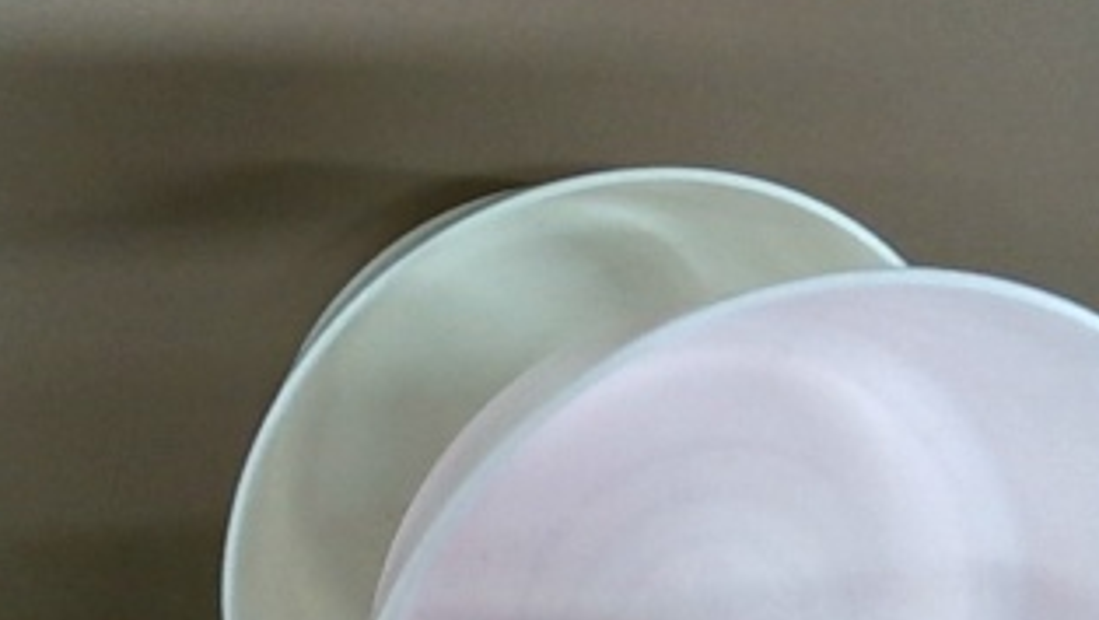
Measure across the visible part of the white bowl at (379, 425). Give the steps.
Actual size ≈ 10.7 cm
Edge pixels: (222, 576), (747, 179)
Apparent size = √((747 − 222)² + (576 − 179)²) = 658 px
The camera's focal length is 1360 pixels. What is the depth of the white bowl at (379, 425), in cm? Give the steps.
Depth = focal length × actual size / apparent size = 1360 × 10.7 / 658 = 22.1 cm
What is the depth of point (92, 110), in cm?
21.3
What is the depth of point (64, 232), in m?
0.217
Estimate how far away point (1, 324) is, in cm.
21.8
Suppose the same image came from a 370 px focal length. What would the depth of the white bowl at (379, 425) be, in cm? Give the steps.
Depth = focal length × actual size / apparent size = 370 × 10.7 / 658 = 6.0 cm
